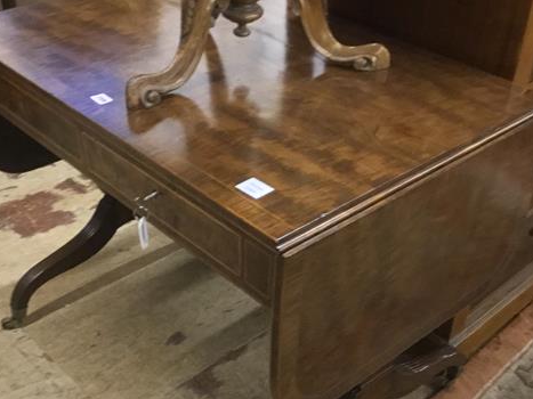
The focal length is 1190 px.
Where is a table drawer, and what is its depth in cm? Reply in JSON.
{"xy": [187, 222], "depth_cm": 178.0}
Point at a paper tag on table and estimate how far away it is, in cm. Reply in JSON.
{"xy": [255, 188], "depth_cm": 172.3}
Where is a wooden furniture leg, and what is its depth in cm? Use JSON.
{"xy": [69, 255], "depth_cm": 261.6}
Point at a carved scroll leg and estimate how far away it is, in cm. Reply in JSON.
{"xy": [193, 32], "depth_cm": 190.4}
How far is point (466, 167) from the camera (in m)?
1.847
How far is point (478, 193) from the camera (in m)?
1.921
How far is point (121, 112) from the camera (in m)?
1.890
